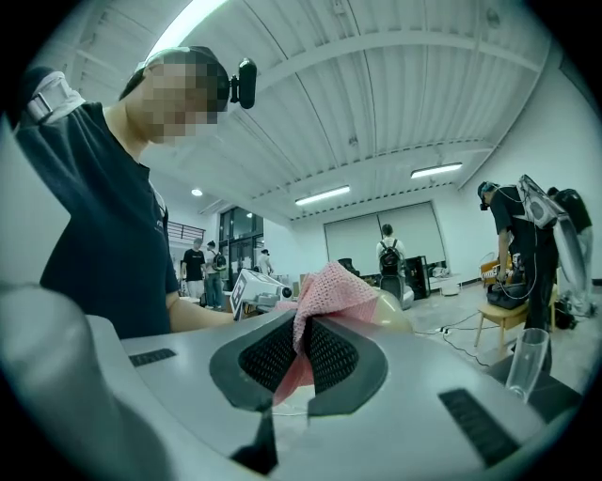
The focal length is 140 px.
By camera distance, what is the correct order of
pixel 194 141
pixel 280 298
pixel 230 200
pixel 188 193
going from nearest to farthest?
pixel 280 298, pixel 194 141, pixel 230 200, pixel 188 193

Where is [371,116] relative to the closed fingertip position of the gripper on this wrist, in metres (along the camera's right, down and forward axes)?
(0.937, -1.682, 1.346)

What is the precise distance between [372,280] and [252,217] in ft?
17.909

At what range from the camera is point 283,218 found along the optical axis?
462.6 centimetres

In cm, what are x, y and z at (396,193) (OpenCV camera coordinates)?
(273.8, -126.5, 357.6)

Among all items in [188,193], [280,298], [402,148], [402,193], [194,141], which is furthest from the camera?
[188,193]

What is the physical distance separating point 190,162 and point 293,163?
1740 millimetres

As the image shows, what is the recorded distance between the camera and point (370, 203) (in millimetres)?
3961

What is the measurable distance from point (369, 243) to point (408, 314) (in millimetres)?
2214

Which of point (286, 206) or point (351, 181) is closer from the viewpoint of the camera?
point (351, 181)

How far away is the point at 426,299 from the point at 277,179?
435.0cm

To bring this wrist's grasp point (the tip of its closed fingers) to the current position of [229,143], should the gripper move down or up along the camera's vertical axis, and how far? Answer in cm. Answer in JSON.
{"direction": "up", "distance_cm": 143.1}

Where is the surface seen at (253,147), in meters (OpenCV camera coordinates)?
(-0.737, -1.364, 1.885)

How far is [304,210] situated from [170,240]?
22.607 ft

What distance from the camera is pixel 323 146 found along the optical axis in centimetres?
200.3

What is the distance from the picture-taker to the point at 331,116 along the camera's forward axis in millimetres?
1486

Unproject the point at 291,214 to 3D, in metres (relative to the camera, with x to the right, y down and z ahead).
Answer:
(-0.353, -0.743, 4.541)

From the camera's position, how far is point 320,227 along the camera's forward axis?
4580mm

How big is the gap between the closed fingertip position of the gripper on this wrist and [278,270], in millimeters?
5034

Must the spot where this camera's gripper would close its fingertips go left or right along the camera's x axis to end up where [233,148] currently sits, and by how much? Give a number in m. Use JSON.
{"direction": "left", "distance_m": 1.030}

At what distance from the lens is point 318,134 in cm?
178.2

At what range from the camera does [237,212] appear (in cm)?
682.7

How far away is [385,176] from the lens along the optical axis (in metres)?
2.774

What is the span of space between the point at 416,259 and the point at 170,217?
389.68 inches

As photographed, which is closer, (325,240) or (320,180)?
(320,180)

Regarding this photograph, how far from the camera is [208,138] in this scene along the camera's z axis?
4.985 feet

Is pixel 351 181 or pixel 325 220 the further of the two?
pixel 325 220
